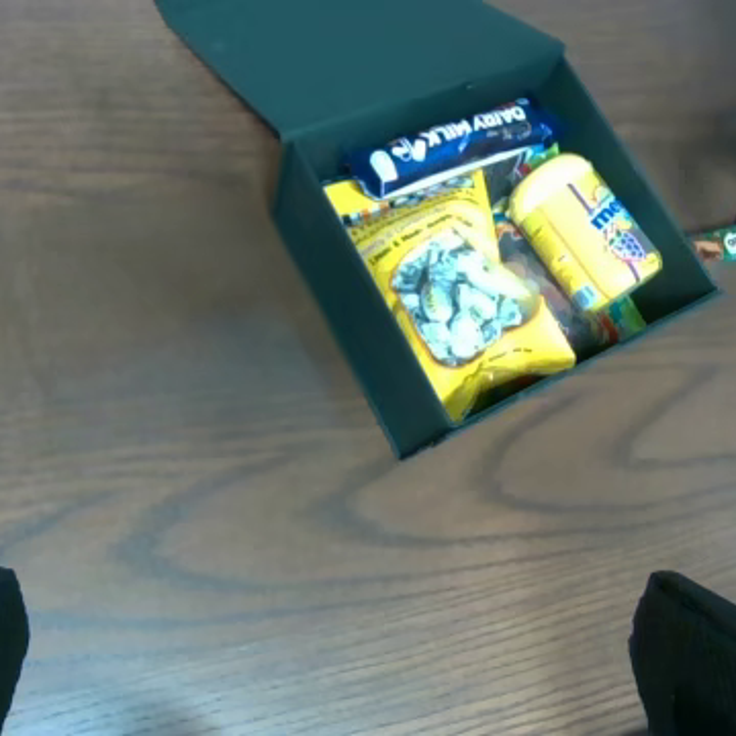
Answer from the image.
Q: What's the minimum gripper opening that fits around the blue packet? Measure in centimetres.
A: About 3.3 centimetres across.
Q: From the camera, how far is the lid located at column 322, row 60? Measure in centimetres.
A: Close to 46.4 centimetres.
